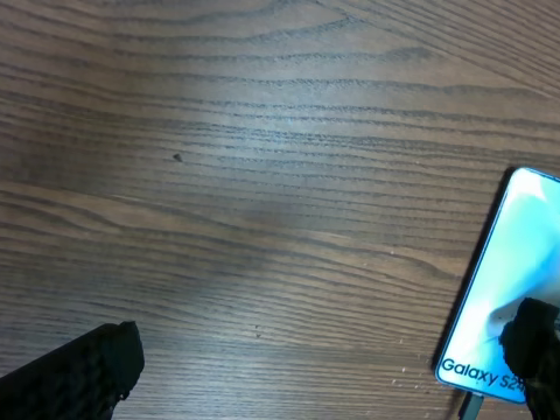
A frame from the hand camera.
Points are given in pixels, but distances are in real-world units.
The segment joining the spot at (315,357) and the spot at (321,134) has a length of 13.8 cm.
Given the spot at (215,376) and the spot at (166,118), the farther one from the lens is the spot at (215,376).
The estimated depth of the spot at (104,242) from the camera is 19.7 cm.
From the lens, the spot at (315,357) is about 23.7 cm away.
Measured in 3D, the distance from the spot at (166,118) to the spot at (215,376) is 14.7 cm.
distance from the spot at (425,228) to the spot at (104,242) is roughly 18.5 cm
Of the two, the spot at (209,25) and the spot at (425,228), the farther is the spot at (425,228).
